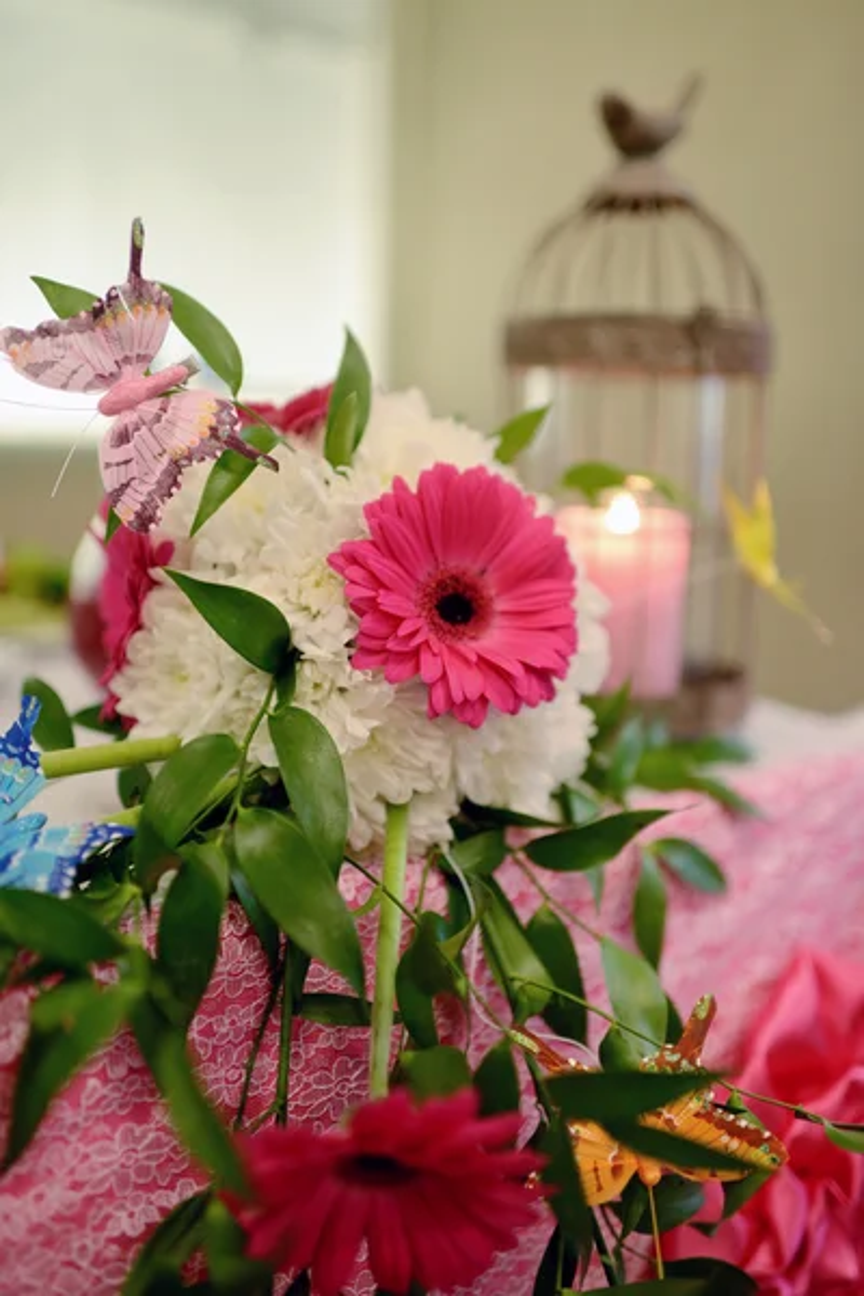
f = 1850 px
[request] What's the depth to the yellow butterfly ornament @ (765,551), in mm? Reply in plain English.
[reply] In this image, the depth of the yellow butterfly ornament @ (765,551) is roughly 992 mm.
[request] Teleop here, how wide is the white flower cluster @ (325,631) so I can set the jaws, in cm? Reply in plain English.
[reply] The real width of the white flower cluster @ (325,631) is roughly 18.5 cm.
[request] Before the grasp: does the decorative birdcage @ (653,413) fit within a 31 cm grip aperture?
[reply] yes
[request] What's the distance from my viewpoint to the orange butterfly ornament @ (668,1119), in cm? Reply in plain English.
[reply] The camera sees the orange butterfly ornament @ (668,1119) at a depth of 65.5 cm.
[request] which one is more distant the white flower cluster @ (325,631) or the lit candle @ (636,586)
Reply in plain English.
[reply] Between the white flower cluster @ (325,631) and the lit candle @ (636,586), the more distant from the lens is the lit candle.
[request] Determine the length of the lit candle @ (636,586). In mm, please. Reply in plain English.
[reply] Measured end to end, the lit candle @ (636,586) is approximately 117 mm.
